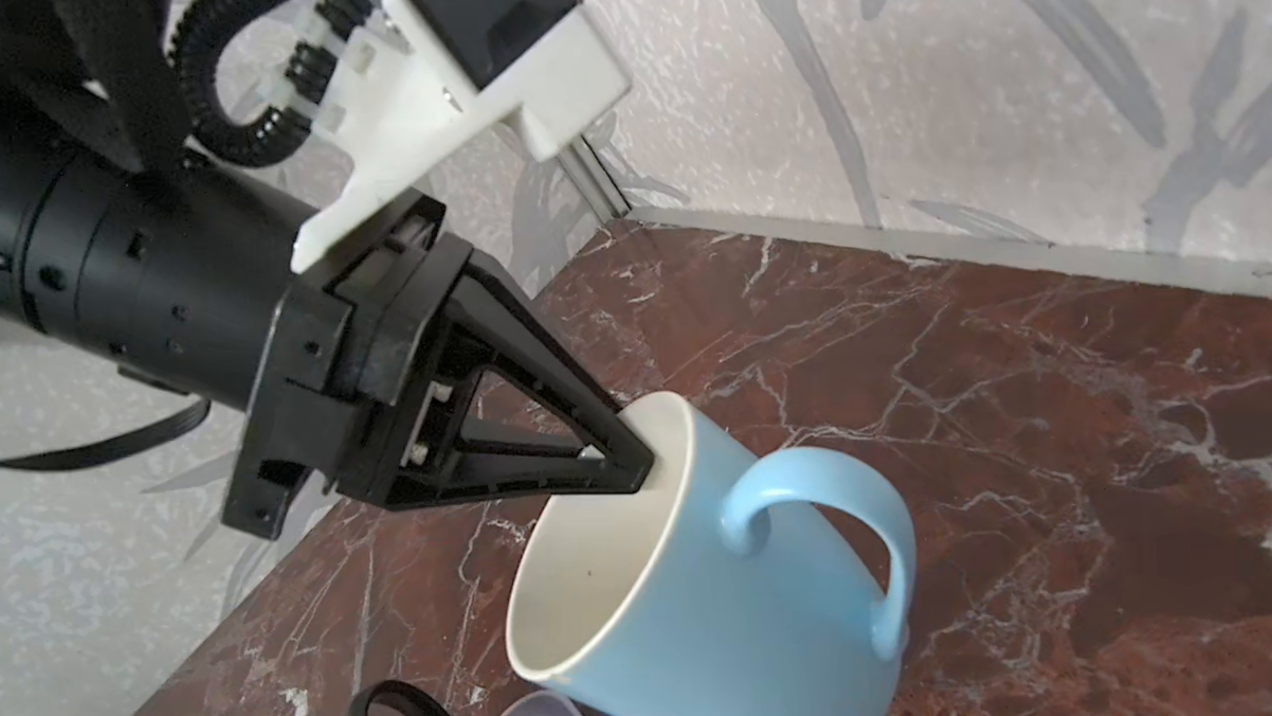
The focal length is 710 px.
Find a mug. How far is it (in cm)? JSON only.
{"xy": [704, 614], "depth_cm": 17.5}
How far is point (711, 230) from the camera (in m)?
0.63
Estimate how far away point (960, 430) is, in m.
0.35
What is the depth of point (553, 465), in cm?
22.3
